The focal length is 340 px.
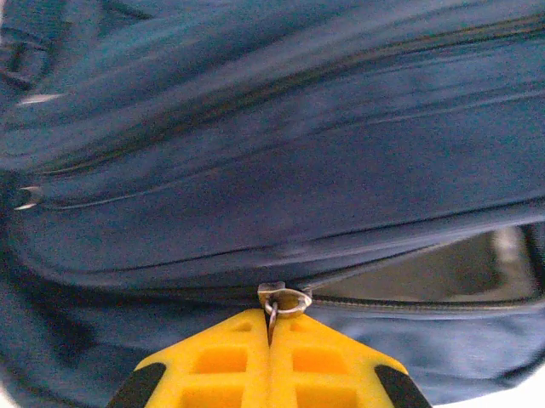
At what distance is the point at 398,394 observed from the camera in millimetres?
55

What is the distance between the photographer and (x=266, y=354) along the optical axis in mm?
68

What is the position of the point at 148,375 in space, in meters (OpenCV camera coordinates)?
(-0.021, 0.031, 0.060)

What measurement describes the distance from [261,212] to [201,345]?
39mm

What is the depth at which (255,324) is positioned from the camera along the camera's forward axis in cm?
8.1

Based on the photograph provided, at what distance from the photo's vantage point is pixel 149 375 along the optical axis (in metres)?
0.060

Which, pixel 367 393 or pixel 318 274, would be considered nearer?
pixel 367 393

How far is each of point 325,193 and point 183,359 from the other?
0.057m

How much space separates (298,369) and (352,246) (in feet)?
0.118

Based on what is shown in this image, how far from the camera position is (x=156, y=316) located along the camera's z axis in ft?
0.371

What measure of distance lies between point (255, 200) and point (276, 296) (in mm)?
27

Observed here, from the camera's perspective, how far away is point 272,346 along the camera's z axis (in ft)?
0.234

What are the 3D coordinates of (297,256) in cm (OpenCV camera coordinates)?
(0.8, 1.3, 9.1)

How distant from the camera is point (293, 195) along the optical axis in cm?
9.6

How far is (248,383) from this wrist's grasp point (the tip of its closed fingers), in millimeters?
36

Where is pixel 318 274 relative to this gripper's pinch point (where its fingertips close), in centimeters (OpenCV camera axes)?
(1.4, -1.5, 0.1)

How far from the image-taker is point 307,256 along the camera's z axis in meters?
0.091

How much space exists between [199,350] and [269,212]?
41 millimetres

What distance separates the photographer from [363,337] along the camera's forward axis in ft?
0.359

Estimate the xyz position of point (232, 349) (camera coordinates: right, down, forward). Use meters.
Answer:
(-0.007, 0.031, 0.072)
